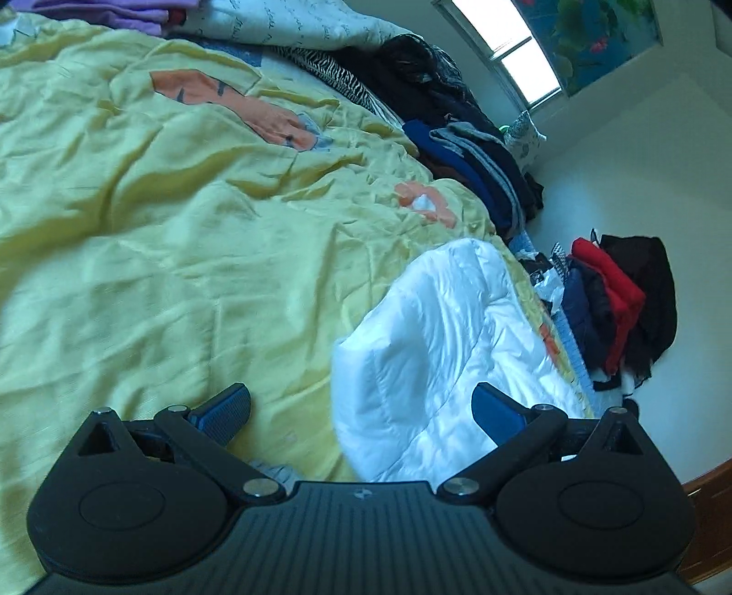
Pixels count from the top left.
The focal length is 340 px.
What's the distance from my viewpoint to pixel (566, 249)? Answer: 83.8 inches
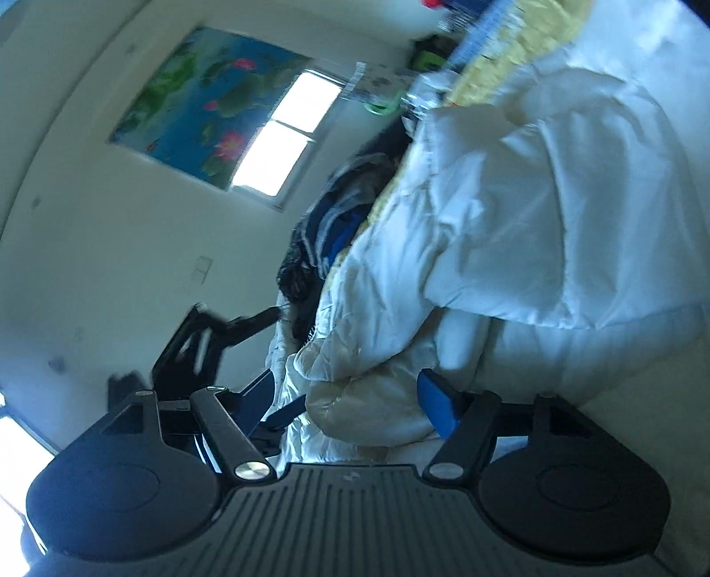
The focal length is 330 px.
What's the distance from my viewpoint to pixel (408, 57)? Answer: 75.6 inches
